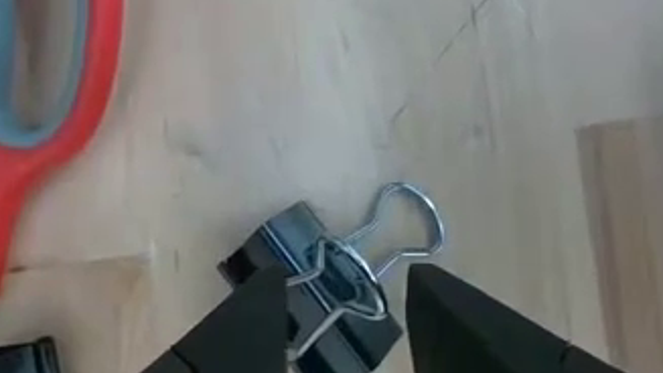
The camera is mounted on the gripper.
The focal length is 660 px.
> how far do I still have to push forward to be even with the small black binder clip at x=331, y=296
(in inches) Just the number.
0.6
